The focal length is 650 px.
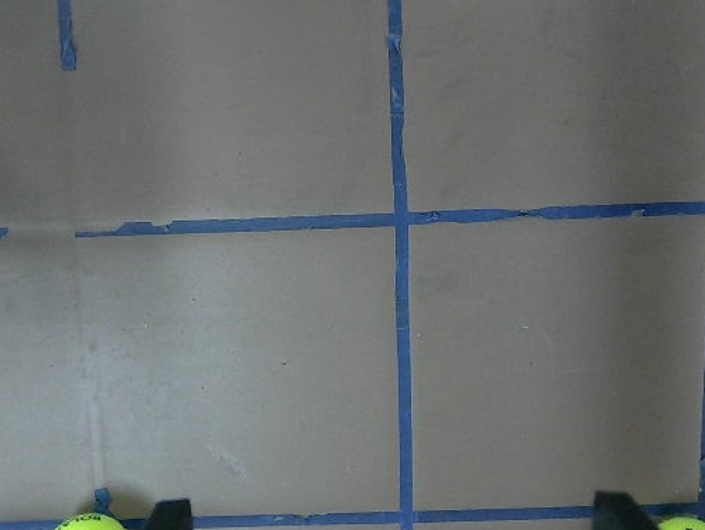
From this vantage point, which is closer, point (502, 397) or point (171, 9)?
point (171, 9)

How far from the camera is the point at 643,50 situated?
484 mm

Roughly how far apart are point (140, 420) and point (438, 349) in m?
0.244

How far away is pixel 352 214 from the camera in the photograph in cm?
49.9

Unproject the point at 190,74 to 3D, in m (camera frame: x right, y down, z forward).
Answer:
(-0.121, -0.142, 0.487)

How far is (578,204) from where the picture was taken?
498mm

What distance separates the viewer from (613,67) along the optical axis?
48.6 centimetres

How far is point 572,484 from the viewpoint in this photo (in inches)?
20.65

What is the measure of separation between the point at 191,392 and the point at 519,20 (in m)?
0.378

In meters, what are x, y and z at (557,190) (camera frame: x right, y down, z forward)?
(0.155, -0.057, 0.497)

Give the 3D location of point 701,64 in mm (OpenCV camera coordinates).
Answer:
(258, -149, 486)

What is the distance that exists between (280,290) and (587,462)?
0.280 meters

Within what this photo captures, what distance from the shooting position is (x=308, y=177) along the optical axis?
496 mm

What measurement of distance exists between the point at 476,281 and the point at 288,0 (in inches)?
9.96

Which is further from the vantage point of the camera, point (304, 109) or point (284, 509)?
point (284, 509)

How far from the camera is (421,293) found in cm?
50.6

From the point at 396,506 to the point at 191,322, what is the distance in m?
0.221

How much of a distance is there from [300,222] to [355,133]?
7.9 cm

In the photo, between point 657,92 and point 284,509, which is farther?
point 284,509

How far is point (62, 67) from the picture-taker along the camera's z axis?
1.597 ft

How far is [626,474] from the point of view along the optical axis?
0.523 meters
